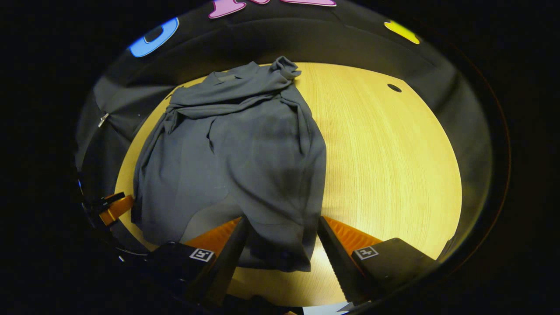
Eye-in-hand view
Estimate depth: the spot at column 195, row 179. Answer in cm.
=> about 20.4 centimeters
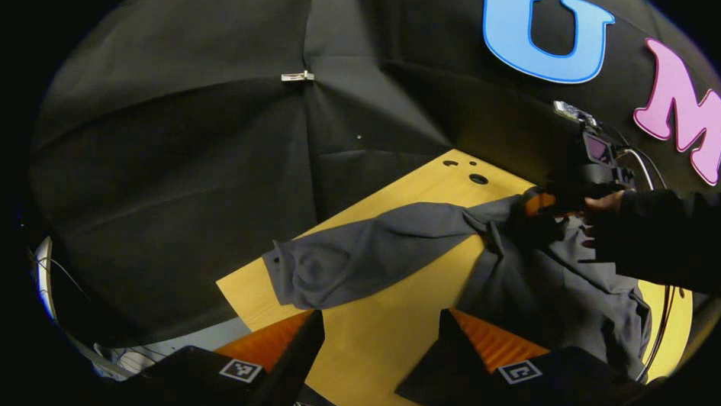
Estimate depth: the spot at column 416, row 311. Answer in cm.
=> about 28.9 centimeters
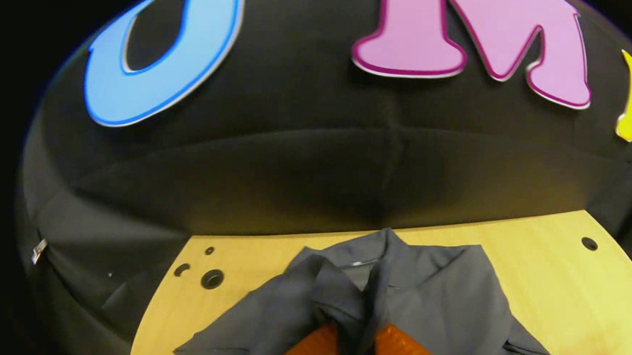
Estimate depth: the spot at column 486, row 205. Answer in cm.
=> about 33.2 centimeters
